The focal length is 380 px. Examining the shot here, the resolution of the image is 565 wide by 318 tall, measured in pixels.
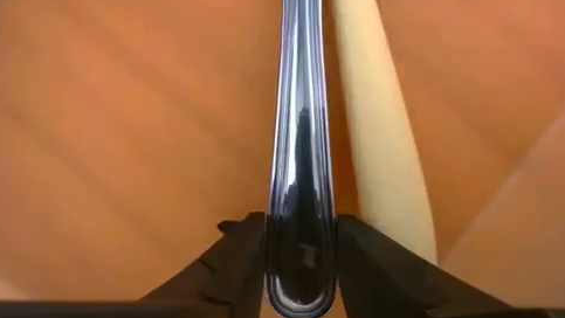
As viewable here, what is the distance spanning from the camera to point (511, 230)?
118 mm

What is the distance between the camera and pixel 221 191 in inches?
4.80

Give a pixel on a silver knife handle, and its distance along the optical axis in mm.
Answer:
[297,126], 101 mm

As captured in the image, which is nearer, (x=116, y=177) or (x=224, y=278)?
(x=224, y=278)

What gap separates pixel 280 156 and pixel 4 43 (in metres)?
0.098

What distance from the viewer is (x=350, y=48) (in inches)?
4.03

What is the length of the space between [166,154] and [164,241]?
1.13 inches

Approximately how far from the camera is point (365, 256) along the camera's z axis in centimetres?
8.1

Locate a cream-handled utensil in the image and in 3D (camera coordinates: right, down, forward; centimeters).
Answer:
[379, 126], at (2.5, -0.8, 9.9)

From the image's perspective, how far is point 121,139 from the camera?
0.397 feet

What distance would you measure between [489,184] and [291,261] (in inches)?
2.71

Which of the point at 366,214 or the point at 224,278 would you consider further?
the point at 366,214

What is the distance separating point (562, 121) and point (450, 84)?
37 mm

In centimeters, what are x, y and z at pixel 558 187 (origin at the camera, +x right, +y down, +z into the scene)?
(8.3, 0.9, 11.6)

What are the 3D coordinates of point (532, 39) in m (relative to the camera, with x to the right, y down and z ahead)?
(0.076, -0.037, 0.117)

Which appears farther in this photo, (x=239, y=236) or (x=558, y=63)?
(x=558, y=63)

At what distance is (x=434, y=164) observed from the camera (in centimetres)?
12.1

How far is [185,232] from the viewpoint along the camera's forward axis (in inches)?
4.85

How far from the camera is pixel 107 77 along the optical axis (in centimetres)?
11.9
